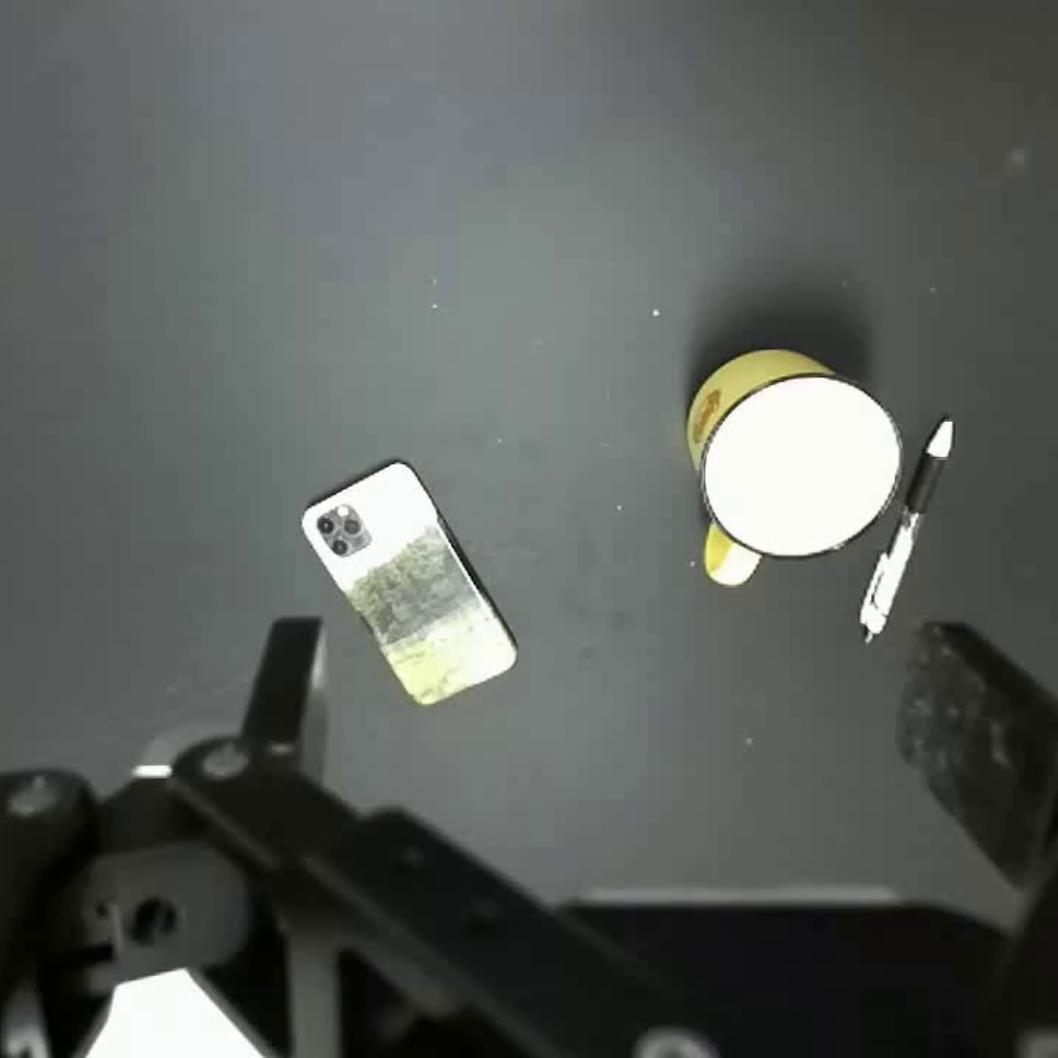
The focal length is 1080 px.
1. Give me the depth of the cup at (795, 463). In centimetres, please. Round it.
53 centimetres
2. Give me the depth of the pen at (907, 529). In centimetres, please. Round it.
62 centimetres
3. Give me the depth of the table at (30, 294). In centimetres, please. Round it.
61 centimetres
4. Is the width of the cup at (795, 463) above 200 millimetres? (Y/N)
N
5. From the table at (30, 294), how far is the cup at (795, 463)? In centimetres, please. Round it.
43 centimetres
